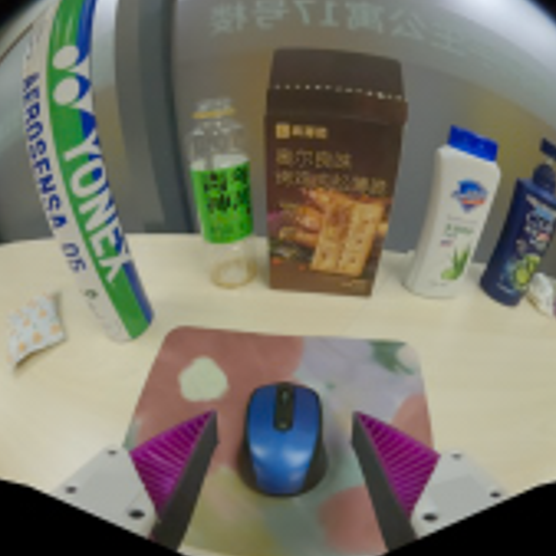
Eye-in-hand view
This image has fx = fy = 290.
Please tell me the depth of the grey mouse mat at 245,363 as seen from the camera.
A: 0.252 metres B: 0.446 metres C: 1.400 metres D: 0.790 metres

A

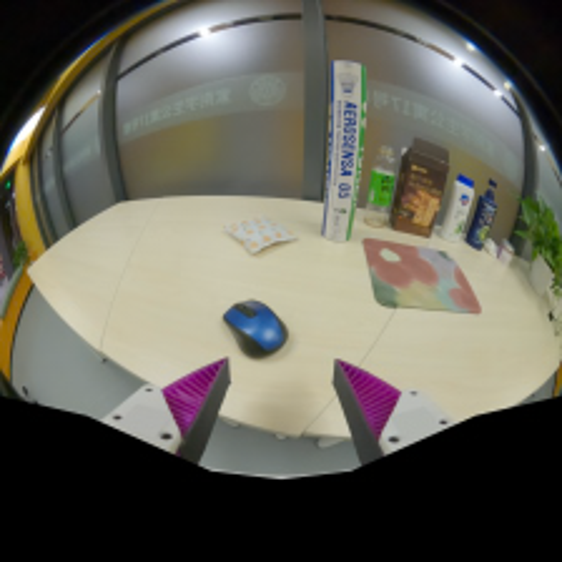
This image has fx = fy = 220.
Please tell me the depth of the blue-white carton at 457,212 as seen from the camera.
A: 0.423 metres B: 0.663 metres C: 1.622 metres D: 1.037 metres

A

